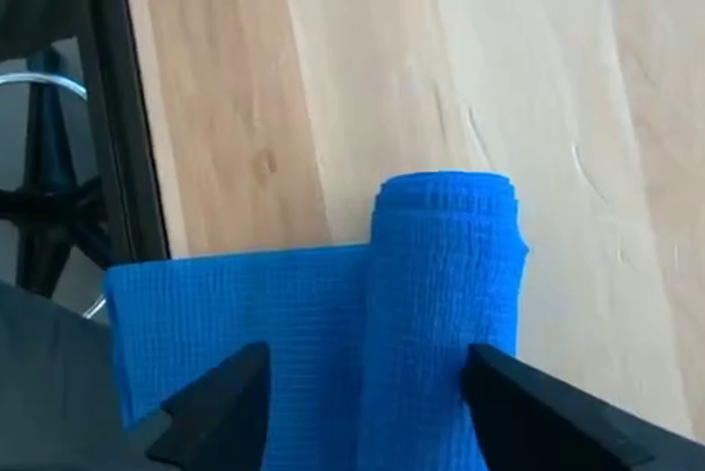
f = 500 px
Operator: Distance from the end of the fingers to the roll at (442, 322), please. A rough figure will do. Reply in plain English.
Robot: Distance is 2 centimeters.
Operator: Distance from the end of the fingers to the black frame rail at (126, 123), please. A rough figure will do. Reply in plain English.
Robot: Distance is 12 centimeters.
Operator: Please tell me if, in the camera image, the end effector must shift up or down to be aimed at the blue bandage at (400, 399). Reply in plain English.
Robot: Down, as the camera sees it.
